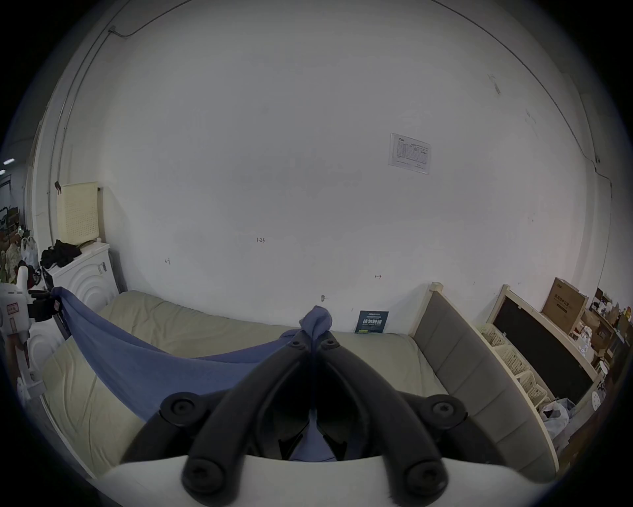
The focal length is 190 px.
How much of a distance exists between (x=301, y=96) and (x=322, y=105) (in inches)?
4.50

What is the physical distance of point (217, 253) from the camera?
91.0 cm

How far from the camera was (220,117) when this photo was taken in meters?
0.696

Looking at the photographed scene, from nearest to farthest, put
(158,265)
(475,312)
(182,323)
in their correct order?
(182,323)
(158,265)
(475,312)

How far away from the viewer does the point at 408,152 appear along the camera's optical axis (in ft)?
2.461

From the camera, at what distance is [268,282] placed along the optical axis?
954mm

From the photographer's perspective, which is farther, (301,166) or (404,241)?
(404,241)

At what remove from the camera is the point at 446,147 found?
0.720 metres

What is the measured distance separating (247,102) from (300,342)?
103.3cm

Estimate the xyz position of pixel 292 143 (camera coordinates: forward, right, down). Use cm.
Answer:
(75.4, -10.8, -50.0)

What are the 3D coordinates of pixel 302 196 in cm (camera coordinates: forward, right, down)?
(82.8, -6.4, -26.3)

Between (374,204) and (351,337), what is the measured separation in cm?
71.7

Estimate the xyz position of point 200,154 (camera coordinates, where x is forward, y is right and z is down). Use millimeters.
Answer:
(755, -596, -507)

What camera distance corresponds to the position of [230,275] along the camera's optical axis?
0.944m

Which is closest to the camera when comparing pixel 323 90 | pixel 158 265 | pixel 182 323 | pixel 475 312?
pixel 323 90

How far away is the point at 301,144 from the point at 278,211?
13.07 inches

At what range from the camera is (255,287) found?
96.1 cm

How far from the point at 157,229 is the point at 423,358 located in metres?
1.666

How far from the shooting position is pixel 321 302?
98.8 cm

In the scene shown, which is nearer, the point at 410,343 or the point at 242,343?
the point at 242,343

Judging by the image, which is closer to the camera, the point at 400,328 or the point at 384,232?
the point at 384,232

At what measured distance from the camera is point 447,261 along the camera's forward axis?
90.7 centimetres

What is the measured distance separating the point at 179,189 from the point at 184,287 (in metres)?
0.585
